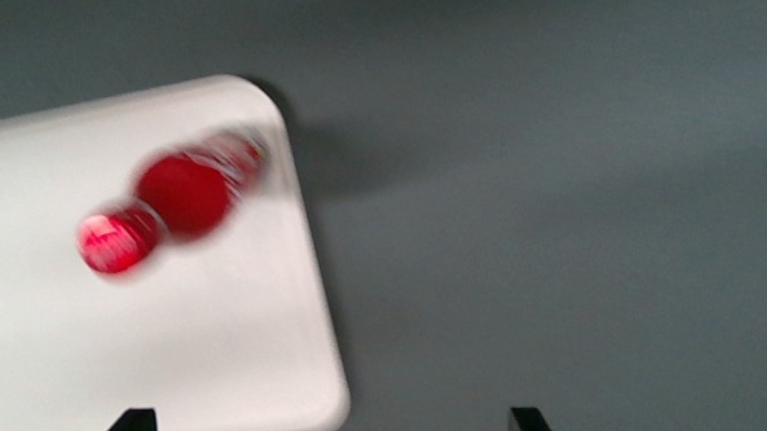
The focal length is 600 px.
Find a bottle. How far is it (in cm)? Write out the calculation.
Position in the image: (193, 184)
Opposite edges: (153, 159), (189, 240)
Size in pixels = sqrt((189 - 153)**2 + (240 - 159)**2) = 89 px
Actual size ~ 4.2 cm
Distance = focal length * actual size / size in pixels = 600 * 4.2 / 89 = 28.3 cm
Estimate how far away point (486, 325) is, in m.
0.430
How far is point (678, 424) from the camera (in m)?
0.448
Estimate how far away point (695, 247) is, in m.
0.410
